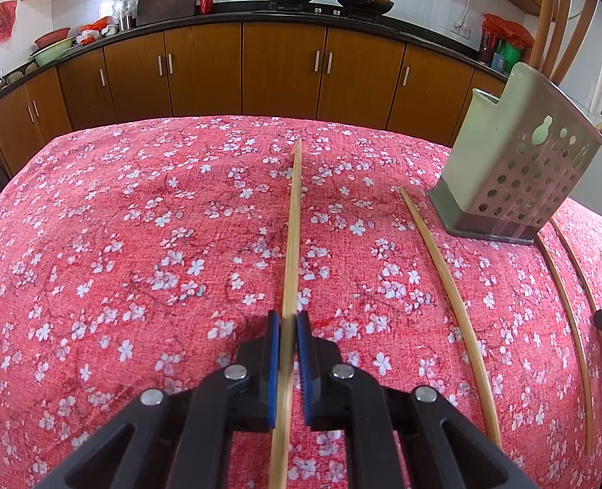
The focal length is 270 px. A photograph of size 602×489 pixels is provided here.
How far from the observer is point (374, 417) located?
2.26 inches

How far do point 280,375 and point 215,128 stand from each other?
0.796 ft

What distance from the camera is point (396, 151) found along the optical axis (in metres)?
0.258

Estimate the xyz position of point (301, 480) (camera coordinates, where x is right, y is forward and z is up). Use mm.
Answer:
(2, 78, -96)

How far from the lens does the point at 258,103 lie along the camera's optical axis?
1.196m

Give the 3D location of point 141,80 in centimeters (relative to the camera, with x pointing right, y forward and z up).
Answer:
(-79.7, 101.5, 85.5)

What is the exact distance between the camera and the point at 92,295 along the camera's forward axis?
0.118m

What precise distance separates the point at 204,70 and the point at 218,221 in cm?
126.0

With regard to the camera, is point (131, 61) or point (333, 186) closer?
point (333, 186)

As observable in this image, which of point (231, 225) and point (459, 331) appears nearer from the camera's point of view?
point (459, 331)

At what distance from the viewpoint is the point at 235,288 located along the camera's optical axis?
13.6 centimetres

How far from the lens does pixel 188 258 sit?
5.67 inches

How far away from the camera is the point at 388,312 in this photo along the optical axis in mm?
137

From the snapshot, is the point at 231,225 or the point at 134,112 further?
the point at 134,112

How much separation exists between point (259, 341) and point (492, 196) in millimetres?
186

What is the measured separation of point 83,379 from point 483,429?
0.681 feet

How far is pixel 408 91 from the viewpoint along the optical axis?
112.4 cm

